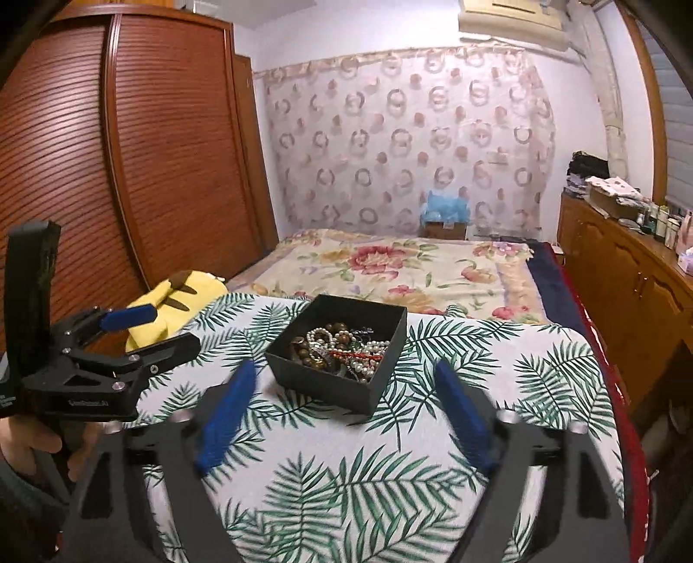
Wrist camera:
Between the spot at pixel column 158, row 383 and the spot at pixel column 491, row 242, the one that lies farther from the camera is the spot at pixel column 491, row 242.
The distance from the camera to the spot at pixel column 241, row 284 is 103.8 centimetres.
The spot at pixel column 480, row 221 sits 184.1 centimetres from the camera.
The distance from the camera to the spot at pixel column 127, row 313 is 18.2 centimetres.
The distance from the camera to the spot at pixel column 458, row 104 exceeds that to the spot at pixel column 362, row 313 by 110.5 centimetres.
